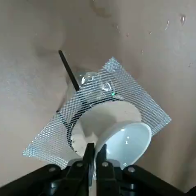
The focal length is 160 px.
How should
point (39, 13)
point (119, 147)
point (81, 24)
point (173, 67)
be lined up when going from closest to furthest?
point (119, 147) < point (39, 13) < point (81, 24) < point (173, 67)

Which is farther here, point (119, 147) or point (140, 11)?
point (140, 11)

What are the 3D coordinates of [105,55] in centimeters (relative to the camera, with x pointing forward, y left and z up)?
(26.8, -1.3, 7.1)

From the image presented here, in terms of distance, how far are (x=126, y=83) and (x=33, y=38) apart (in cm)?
15.3

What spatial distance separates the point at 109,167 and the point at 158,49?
0.26 metres

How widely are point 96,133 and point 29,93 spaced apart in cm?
14.8

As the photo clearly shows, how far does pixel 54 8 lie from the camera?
21.4cm

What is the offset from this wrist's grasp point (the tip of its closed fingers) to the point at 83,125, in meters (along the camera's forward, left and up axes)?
(0.008, 0.014, 0.024)

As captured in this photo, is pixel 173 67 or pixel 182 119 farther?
pixel 182 119

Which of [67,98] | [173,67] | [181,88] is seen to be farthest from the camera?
[181,88]

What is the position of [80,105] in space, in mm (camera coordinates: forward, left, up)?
(152, 16, -7)

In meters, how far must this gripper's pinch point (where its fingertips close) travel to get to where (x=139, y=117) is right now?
0.06

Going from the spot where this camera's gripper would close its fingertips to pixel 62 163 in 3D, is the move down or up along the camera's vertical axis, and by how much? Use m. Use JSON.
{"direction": "down", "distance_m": 0.021}

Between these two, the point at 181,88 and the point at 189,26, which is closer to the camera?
the point at 189,26

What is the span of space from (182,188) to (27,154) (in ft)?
2.60

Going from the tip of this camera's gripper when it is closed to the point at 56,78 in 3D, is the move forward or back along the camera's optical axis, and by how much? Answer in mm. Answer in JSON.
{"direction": "forward", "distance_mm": 106}

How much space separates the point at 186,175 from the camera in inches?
25.09

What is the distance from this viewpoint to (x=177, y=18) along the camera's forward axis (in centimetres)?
27.7

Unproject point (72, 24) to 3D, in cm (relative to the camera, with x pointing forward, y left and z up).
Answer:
(23.0, 3.6, 10.5)

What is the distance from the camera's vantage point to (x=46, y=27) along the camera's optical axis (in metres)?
0.22

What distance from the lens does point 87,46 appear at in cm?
25.2

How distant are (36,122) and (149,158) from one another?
356 millimetres

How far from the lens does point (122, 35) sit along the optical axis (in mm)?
261

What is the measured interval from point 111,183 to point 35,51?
212 mm

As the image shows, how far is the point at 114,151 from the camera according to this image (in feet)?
0.52

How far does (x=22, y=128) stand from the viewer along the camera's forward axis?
11.25 inches

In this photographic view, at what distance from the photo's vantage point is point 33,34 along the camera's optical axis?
0.22 m
